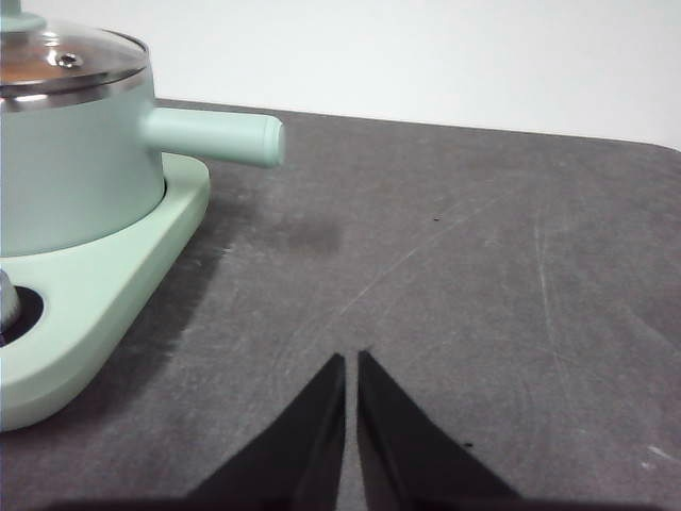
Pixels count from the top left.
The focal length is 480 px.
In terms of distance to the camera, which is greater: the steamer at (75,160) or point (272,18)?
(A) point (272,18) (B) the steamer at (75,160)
A
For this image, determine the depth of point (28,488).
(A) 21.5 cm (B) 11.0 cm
A
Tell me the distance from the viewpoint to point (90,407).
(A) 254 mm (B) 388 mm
A
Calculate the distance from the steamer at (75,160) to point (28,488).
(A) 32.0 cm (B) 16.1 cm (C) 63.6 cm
B
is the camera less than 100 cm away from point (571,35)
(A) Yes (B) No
A
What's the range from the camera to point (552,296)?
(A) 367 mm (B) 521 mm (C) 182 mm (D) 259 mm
A
